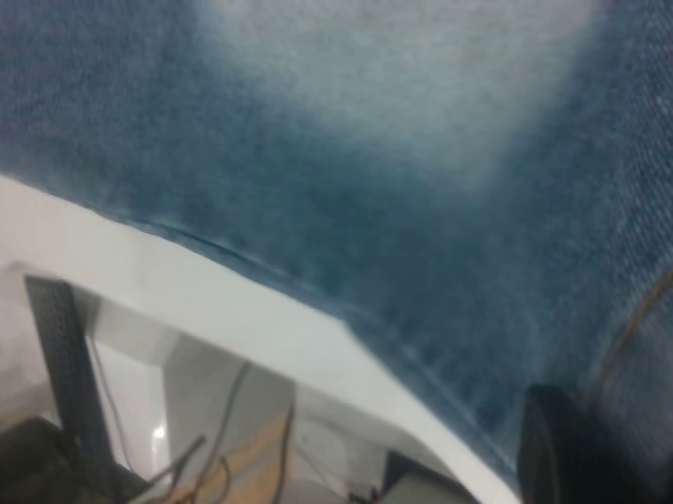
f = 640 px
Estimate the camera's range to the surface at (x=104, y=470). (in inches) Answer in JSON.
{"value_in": 48.8}
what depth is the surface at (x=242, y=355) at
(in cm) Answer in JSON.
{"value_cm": 33.9}
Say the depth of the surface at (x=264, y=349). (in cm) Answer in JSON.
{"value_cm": 32.5}
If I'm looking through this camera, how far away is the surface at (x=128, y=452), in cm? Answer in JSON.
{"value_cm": 117.4}
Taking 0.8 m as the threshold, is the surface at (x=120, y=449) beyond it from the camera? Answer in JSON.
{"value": true}
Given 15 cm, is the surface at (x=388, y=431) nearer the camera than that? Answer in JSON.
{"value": false}
